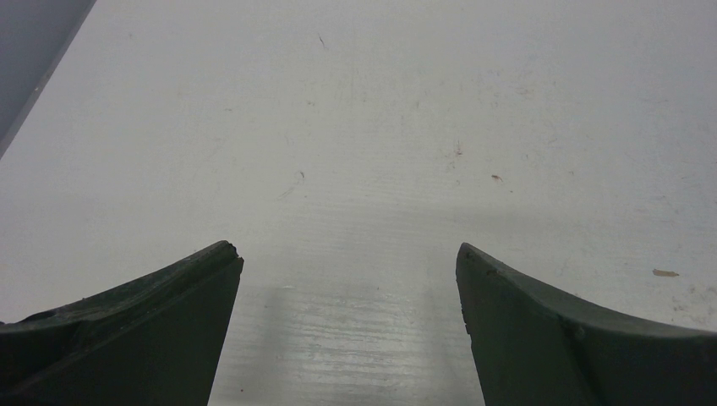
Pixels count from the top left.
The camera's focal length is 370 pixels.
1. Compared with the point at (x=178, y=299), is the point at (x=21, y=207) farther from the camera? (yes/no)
Yes
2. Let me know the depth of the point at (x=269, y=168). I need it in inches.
8.7 inches
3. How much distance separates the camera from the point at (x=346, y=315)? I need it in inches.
7.1 inches
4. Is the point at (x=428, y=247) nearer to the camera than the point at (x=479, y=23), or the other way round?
The point at (x=428, y=247)
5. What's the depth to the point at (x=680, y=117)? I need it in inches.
9.3 inches
